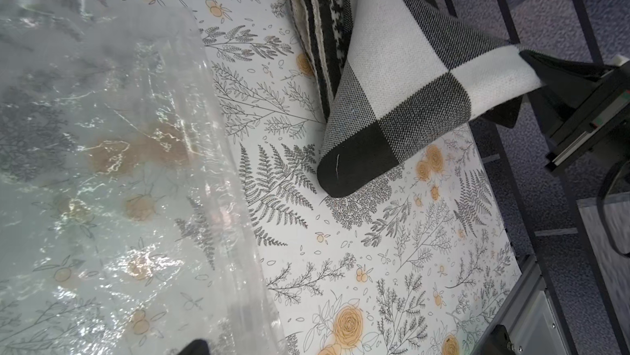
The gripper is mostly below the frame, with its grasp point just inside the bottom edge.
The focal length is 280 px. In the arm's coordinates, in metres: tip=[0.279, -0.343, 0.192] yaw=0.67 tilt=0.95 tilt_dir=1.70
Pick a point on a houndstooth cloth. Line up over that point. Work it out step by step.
Houndstooth cloth: at (426, 73)
Spot straight below the gripper: (219, 313)
Offset right in the picture: about 0.132 m
Offset up in the picture: about 0.200 m
Picture right, in the arm's axes = (cos(yaw), sin(yaw)) = (cos(0.67), sin(0.67)) = (0.784, 0.621)
Picture up, in the arm's axes = (-sin(yaw), cos(yaw)) = (-0.621, 0.784)
Move = offset right * picture right + offset up * picture up = 0.132 * (0.784, 0.621) + 0.200 * (-0.621, 0.784) = (-0.021, 0.239) m
Target = tip + move = (0.279, -0.343) + (-0.021, 0.239) = (0.258, -0.104) m
Length of the move = sqrt((-0.021)^2 + 0.239^2) = 0.240 m
Lined up before the move (within 0.02 m)? 0.240 >= 0.02, so no
